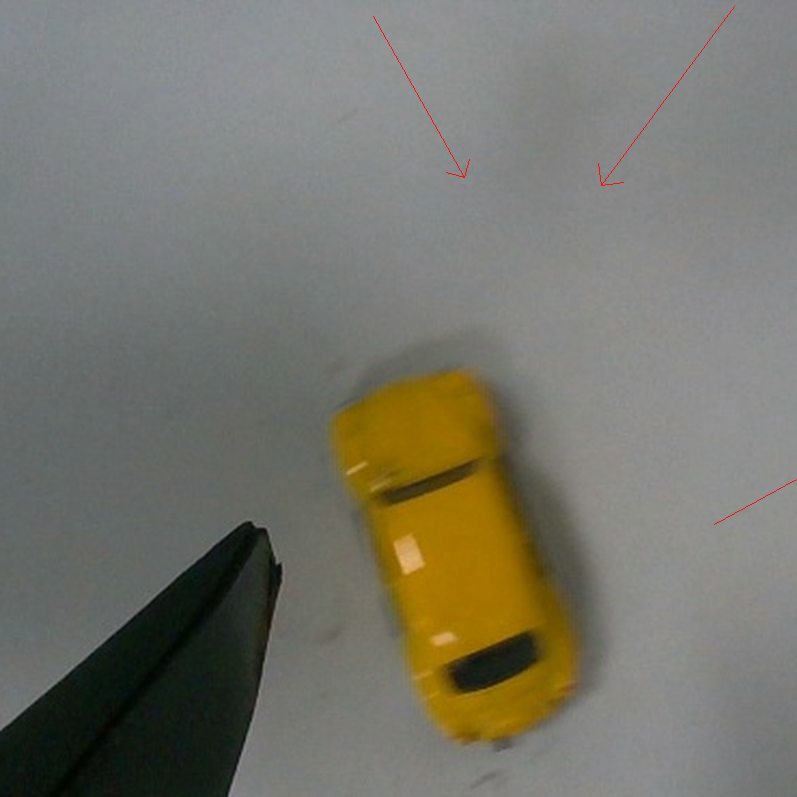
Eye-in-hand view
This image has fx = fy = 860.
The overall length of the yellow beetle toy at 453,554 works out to 10.7 centimeters.
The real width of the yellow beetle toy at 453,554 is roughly 4.3 centimeters.
